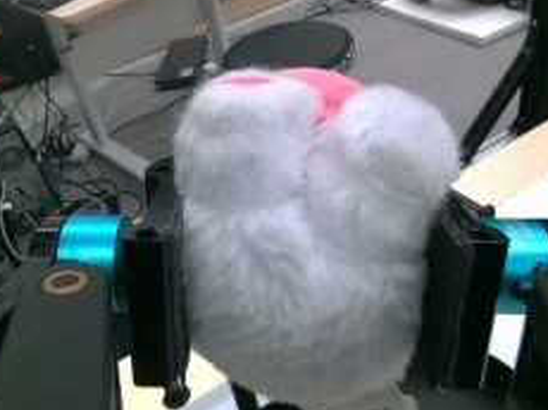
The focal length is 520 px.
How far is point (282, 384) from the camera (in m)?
0.082
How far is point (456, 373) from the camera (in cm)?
7.9
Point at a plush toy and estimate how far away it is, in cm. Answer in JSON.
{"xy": [306, 244], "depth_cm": 7.9}
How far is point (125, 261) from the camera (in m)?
0.076
